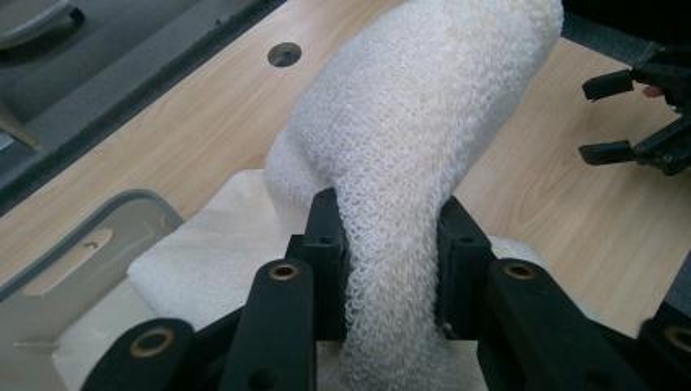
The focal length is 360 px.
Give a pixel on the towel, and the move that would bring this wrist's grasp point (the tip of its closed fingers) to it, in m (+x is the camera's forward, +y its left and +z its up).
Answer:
[408, 163], offset (-0.023, -0.006, 0.016)

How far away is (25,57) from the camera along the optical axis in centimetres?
146.4

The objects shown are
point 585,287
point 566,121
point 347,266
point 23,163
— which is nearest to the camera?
point 347,266

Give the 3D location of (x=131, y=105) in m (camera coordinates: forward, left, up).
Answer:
(1.307, 0.799, 0.338)

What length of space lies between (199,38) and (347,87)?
156.3cm

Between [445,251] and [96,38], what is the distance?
187.7cm

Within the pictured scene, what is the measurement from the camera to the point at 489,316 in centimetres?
7.3

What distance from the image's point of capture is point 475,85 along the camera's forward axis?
9.3 centimetres

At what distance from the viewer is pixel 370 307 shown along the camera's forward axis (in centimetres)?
8.3

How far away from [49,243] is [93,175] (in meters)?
0.092

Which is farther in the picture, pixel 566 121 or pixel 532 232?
pixel 566 121

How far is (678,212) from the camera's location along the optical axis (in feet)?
1.148

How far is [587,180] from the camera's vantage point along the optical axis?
374 millimetres

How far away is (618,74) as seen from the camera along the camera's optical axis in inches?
13.91

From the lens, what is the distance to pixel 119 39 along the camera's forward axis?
1.452 meters

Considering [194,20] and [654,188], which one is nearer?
[654,188]

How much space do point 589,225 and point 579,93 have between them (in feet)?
0.565

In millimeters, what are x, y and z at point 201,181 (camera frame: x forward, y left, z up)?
(419, 172, 17)
